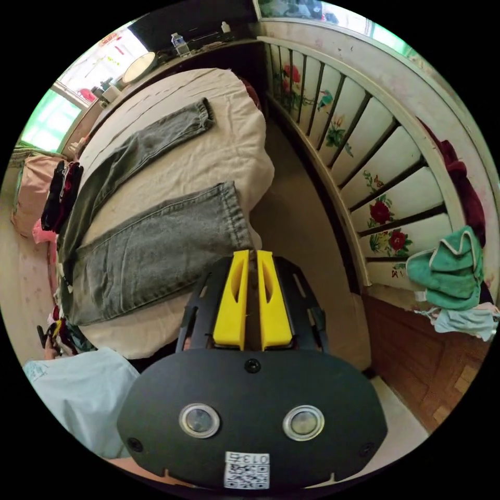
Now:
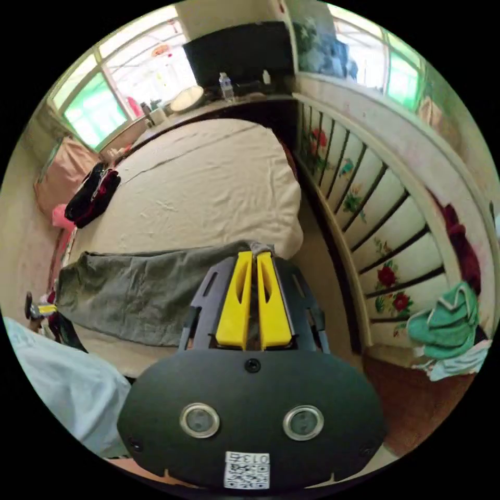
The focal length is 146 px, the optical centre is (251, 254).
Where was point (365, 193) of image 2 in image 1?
[348, 124]
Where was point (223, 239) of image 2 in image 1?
[180, 189]
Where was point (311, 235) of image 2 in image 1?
[295, 175]
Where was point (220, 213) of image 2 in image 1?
[175, 163]
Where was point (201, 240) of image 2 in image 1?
[159, 197]
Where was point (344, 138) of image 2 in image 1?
[318, 71]
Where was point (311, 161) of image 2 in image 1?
[286, 98]
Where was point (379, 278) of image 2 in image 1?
[372, 215]
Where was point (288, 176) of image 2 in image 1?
[249, 107]
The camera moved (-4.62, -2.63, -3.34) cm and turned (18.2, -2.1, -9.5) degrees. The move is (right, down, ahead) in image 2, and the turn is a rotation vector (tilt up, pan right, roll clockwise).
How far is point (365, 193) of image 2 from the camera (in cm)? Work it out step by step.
In image 1: (348, 124)
Lens distortion: too large to triangulate
Estimated depth ≈ 45.4 cm
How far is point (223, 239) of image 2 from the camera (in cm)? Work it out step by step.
In image 1: (180, 189)
Lens distortion: too large to triangulate
Estimated depth ≈ 29.9 cm
